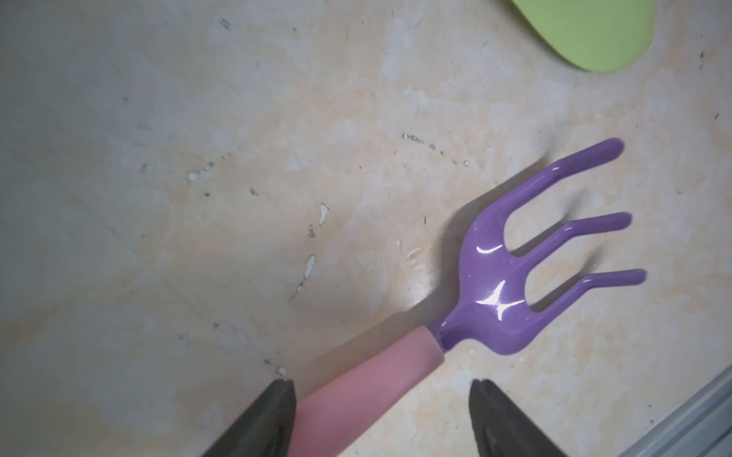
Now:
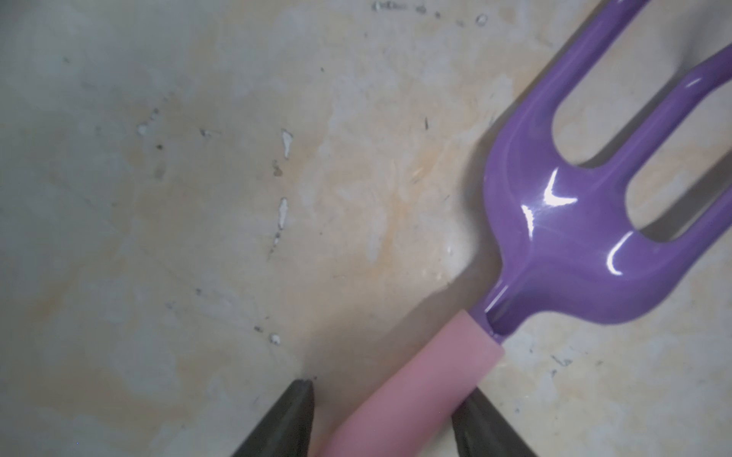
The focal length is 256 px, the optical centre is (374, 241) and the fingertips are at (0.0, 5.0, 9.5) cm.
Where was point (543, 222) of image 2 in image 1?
[483, 281]
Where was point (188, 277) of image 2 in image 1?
[207, 311]
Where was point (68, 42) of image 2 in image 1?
[135, 87]
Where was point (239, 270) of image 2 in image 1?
[260, 310]
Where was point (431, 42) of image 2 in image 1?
[435, 169]
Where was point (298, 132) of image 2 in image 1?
[334, 207]
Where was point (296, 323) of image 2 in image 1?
[302, 358]
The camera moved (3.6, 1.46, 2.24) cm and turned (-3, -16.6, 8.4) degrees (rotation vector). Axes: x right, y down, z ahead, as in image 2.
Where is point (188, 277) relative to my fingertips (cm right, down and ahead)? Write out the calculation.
Same point in image 1: (207, 311)
Lens distortion: small
With the camera's turn undone = (207, 311) rotated by (3, 16.6, -8.4) degrees = (308, 305)
Shift in x = 308 - 188 = 120 px
Pixels from centre = 308 - 374 = -66 px
Depth = (focal length * move right - pixels from centre * move ahead) / shift = (256 * 3.6 - (-66) * 2.24) / 120 = (921.6 - (-147.84)) / 120 = 1069.44 / 120 = 8.9 cm
Right of the camera = (x - centre x) * depth / focal length = (188 - 374) * 8.9 / 256 = -6.5 cm
Down from the camera = (y - centre y) * depth / focal length = (277 - 241) * 8.9 / 256 = 1.3 cm
From the fingertips = (right, down, depth) - fingertips = (-6.5, 1.3, 8.9) - (0.0, 5.0, 9.5) = (-6.5, -3.7, -0.6) cm
If I closed now, would that point be between the fingertips? no
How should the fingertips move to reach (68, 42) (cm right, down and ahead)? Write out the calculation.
Same point in image 1: (135, 87)
Lens distortion: small
With the camera's turn undone = (135, 87) rotated by (3, 16.6, -8.4) degrees = (227, 127)
Shift in x = 227 - 68 = 159 px
Pixels from centre = 227 - 374 = -147 px
Depth = (focal length * move right - pixels from centre * move ahead) / shift = (256 * 3.6 - (-147) * 2.24) / 159 = (921.6 - (-329.28)) / 159 = 1250.88 / 159 = 7.9 cm
Right of the camera ~ -9.3 cm
Down from the camera ~ -5.7 cm
From the fingertips = (right, down, depth) - fingertips = (-9.3, -5.7, 7.9) - (0.0, 5.0, 9.5) = (-9.3, -10.7, -1.6) cm
If I closed now, would that point be between the fingertips? no
